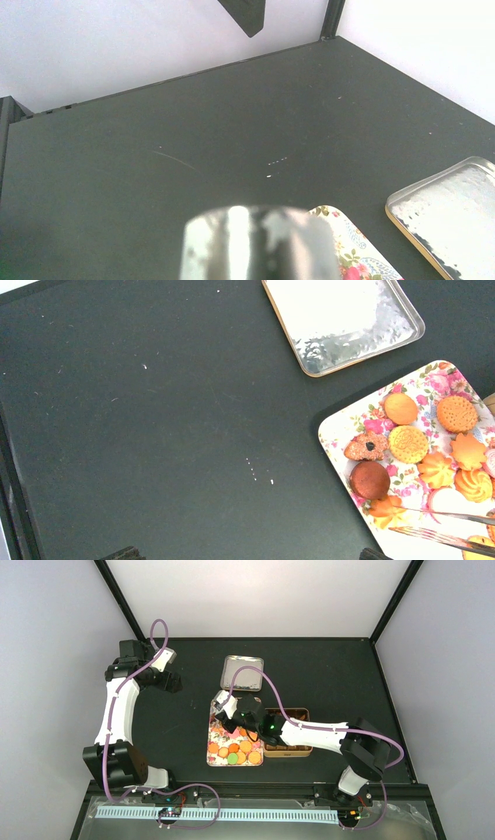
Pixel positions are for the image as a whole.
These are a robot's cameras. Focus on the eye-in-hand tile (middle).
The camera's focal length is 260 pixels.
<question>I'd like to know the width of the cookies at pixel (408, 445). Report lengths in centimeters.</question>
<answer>roughly 4.9 centimeters</answer>
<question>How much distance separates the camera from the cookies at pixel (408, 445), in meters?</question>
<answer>roughly 0.311 meters</answer>
